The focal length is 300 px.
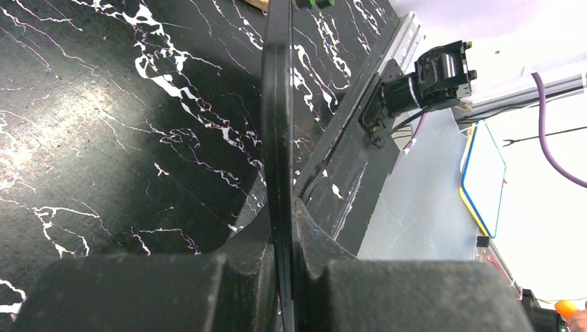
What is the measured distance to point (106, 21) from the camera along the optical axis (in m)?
0.264

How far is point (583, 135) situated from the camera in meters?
2.485

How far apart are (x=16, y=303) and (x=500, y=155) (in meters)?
1.140

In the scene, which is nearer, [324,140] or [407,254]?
[324,140]

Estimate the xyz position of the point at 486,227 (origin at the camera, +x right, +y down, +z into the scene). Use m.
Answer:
(0.522, 0.153, 0.776)

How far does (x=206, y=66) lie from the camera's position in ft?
1.058

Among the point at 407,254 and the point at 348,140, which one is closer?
the point at 348,140

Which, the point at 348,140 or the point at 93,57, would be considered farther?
the point at 348,140

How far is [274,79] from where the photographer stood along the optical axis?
0.065m

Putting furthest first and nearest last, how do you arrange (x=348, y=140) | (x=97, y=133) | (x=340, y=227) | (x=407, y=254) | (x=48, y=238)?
(x=407, y=254) → (x=348, y=140) → (x=340, y=227) → (x=97, y=133) → (x=48, y=238)

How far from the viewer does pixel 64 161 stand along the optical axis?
228 millimetres

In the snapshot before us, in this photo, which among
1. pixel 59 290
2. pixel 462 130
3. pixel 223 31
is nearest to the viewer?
pixel 59 290

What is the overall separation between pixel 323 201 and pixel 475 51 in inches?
11.83

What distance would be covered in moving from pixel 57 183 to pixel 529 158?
3.331 m

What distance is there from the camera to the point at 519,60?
390 millimetres

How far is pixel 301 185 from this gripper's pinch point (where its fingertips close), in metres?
0.245

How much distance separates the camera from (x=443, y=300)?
0.101ft

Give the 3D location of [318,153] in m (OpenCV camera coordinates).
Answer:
(0.042, -0.021, 0.419)

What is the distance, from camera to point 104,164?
0.246 metres

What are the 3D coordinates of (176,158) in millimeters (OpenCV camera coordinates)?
(-107, -10, 286)

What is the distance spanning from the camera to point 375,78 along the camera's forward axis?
1.770 feet

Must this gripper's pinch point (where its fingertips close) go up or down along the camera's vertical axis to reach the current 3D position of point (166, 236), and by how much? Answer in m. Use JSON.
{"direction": "down", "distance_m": 0.044}

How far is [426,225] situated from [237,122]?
1.463 ft

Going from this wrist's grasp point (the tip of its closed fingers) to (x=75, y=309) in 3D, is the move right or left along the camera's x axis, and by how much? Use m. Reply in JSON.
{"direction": "left", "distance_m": 0.019}

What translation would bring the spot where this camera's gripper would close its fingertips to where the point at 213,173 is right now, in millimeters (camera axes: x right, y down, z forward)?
(-74, -12, 160)

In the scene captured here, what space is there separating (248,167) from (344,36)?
1.022 ft

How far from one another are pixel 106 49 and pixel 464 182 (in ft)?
2.508
